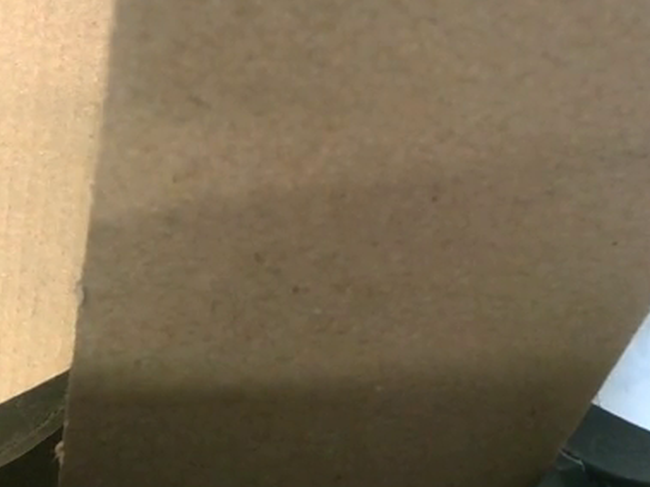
What is the depth value of pixel (529, 438)?
78 millimeters.

Of pixel (122, 462) and pixel (43, 223), which has the smaller depth?
Pixel (122, 462).

What depth would a depth sensor at the camera report for pixel (28, 19)?
127 millimeters.

Which is the more faraway one, pixel (18, 177) or pixel (132, 405)?
Pixel (18, 177).

Looking at this photo, what's the depth of pixel (21, 78)?
131 millimeters.

How far from pixel (132, 405) is pixel (529, 438)?
45 millimeters.

